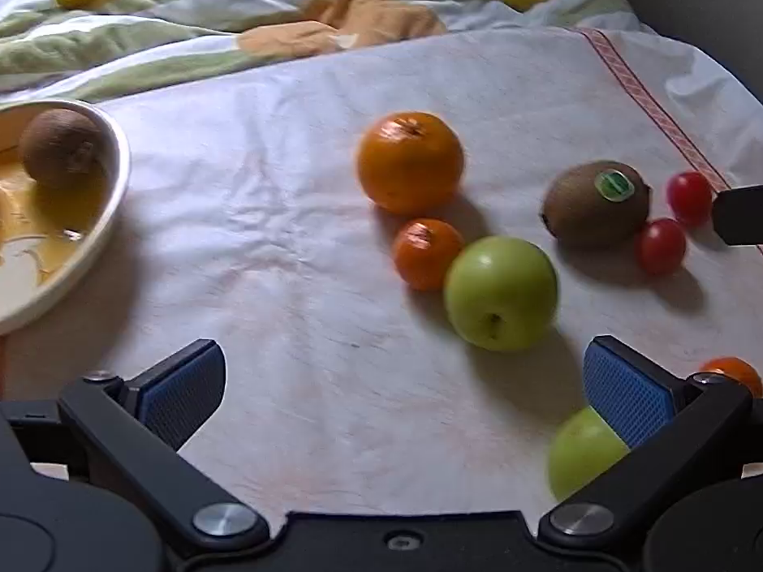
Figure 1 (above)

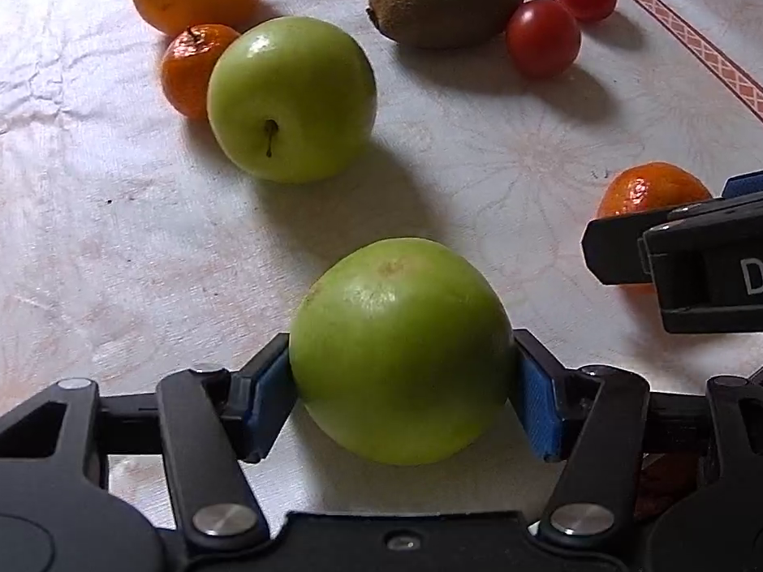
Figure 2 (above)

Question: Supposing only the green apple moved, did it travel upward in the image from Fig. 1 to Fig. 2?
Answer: yes

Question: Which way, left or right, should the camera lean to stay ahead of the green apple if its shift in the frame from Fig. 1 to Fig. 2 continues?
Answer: left

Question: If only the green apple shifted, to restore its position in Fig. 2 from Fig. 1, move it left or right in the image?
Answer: left

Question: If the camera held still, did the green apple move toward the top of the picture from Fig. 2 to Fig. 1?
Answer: no

